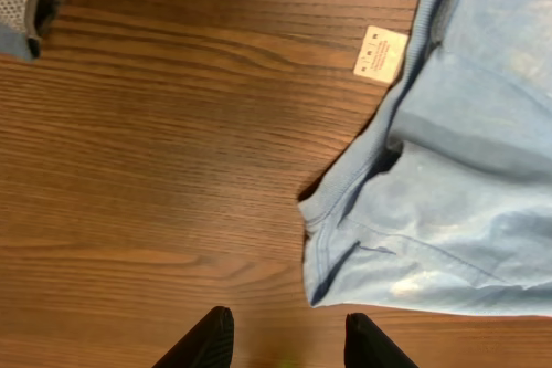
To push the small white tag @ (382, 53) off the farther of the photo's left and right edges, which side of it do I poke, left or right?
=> Right
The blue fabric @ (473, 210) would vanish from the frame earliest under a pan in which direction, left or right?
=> Left
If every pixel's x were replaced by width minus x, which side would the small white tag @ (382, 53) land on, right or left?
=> Left
